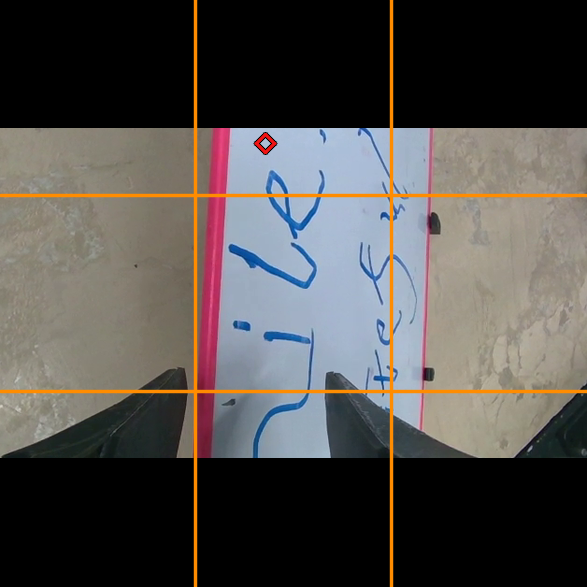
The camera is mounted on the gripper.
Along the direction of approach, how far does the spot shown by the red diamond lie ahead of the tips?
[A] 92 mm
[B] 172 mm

A

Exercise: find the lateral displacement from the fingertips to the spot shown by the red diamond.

right: 4 mm

